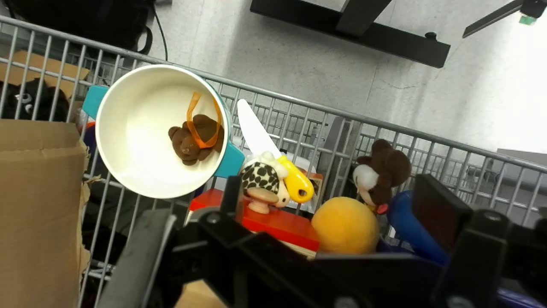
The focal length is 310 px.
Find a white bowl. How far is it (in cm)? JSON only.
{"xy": [145, 103], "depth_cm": 34.8}
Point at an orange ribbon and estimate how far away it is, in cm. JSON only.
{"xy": [204, 144], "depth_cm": 32.4}
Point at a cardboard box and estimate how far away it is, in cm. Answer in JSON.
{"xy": [44, 256], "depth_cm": 32.3}
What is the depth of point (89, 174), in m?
0.38
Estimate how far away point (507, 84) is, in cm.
102.6
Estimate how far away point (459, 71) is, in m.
1.03
